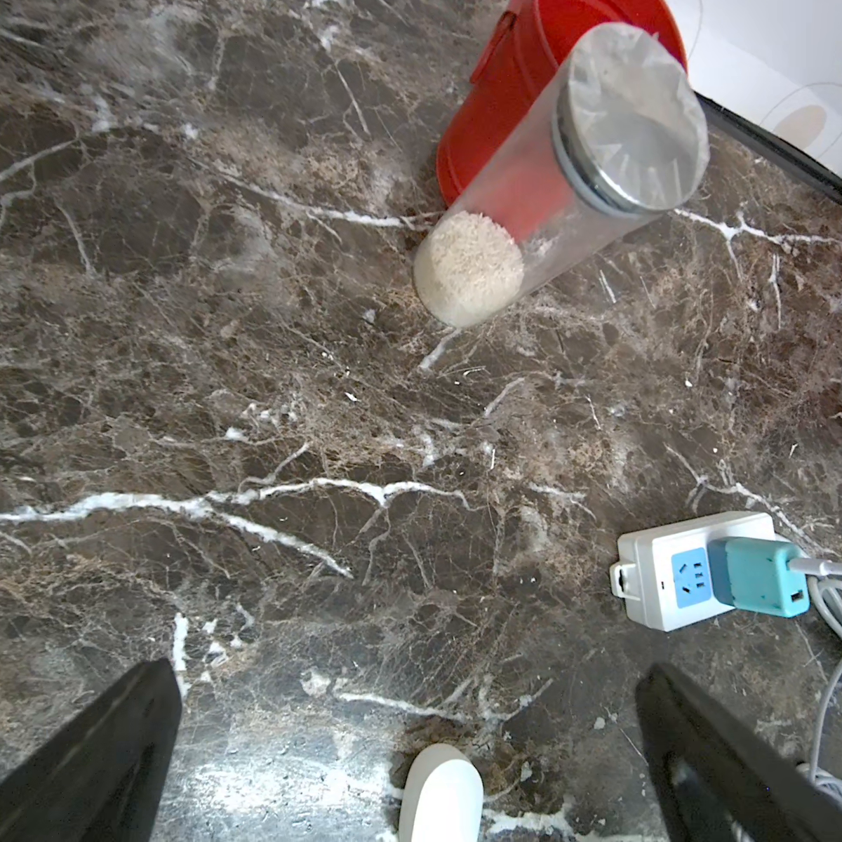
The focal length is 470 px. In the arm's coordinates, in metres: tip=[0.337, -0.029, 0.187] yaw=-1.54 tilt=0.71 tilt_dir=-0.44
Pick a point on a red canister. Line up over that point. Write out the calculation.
Red canister: at (537, 33)
Spot straight below the gripper: (284, 568)
Error right in the picture ~ 0.089 m
Error up in the picture ~ 0.233 m
Picture right, in the arm's axes = (cos(yaw), sin(yaw)) = (cos(-1.54), sin(-1.54)) = (0.031, -1.000)
Picture up, in the arm's axes = (-sin(yaw), cos(yaw)) = (1.000, 0.031)
Move = error right * picture right + error up * picture up = 0.089 * (0.031, -1.000) + 0.233 * (1.000, 0.031) = (0.236, -0.082) m
Target = tip + move = (0.337, -0.029) + (0.236, -0.082) = (0.573, -0.111) m
Distance to move = sqrt(0.236**2 + (-0.082)**2) = 0.250 m
Lined up before moving (within 0.02 m)? 0.250 >= 0.02, so no
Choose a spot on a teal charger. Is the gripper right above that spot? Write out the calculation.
Teal charger: at (756, 583)
Spot straight below the gripper: (284, 568)
Error right in the picture ~ 0.290 m
Error up in the picture ~ -0.015 m
Picture right, in the arm's axes = (cos(yaw), sin(yaw)) = (cos(-1.54), sin(-1.54)) = (0.031, -1.000)
Picture up, in the arm's axes = (-sin(yaw), cos(yaw)) = (1.000, 0.031)
Move = error right * picture right + error up * picture up = 0.290 * (0.031, -1.000) + (-0.015) * (1.000, 0.031) = (-0.006, -0.290) m
Target = tip + move = (0.337, -0.029) + (-0.006, -0.290) = (0.331, -0.319) m
Distance to move = sqrt((-0.006)**2 + (-0.290)**2) = 0.290 m
Lined up (within 0.02 m)? 0.290 >= 0.02, so no
